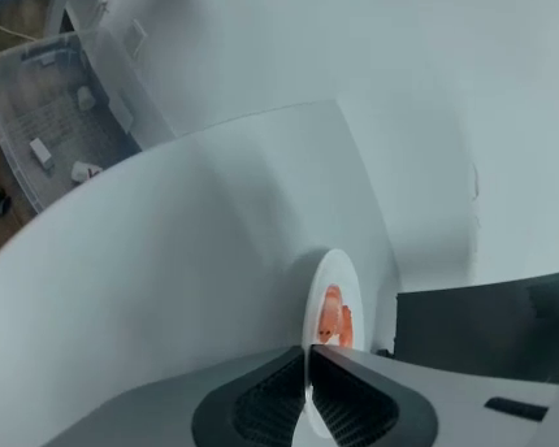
[request] Point (385, 208) to point (203, 164), how far, in metres? A rough figure will do.
[reply] 0.44 meters
[request] How much further from the lens than point (251, 234) is point (429, 105), in metres? A rough figure will do.
[reply] 0.16 meters
[request] Which one is less deep in the scene, point (165, 252) or point (203, 164)?
[reply] point (165, 252)
[request] Depth of point (433, 211) from the viewer, in metres? A rough figure will do.
[reply] 0.38 meters
[request] If I'm looking through this camera, how far away is point (291, 104), in metres? A rough figure will do.
[reply] 0.39 meters
[request] How far is point (385, 208) from me, looking through this camera, in metres? A rough figure will do.
[reply] 0.43 meters
[request] Taking depth into account, what's the distance between point (291, 104) and point (429, 105), in metres? A rough figure will do.
[reply] 0.27 meters
[request] Taking depth into account, what's the distance between point (251, 234) and point (433, 211), in metres? A rough figure will do.
[reply] 0.46 meters
